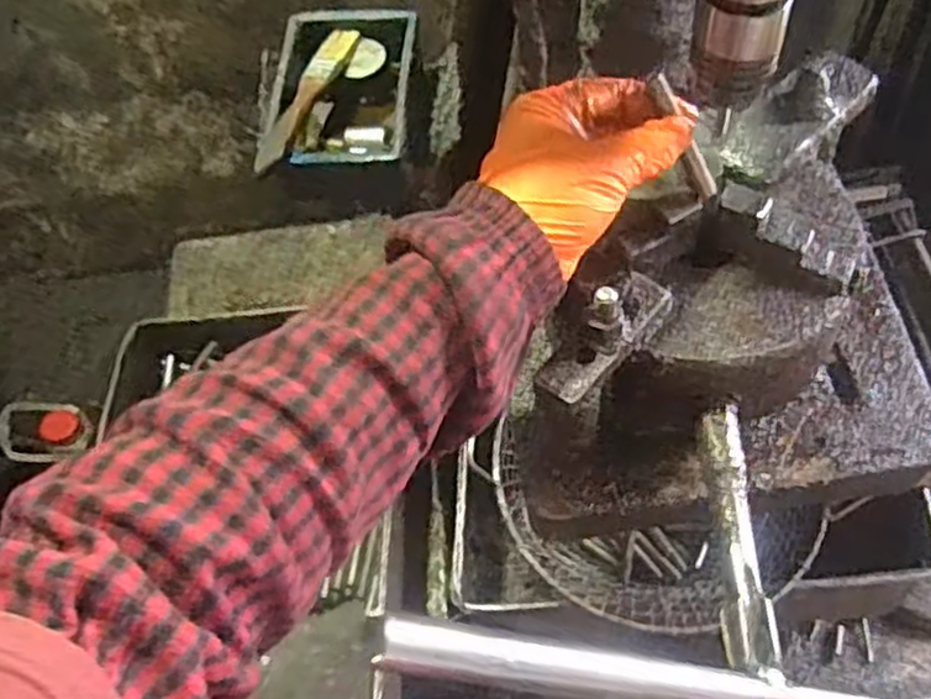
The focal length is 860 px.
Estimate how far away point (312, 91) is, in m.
0.606
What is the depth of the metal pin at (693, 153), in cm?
47.6
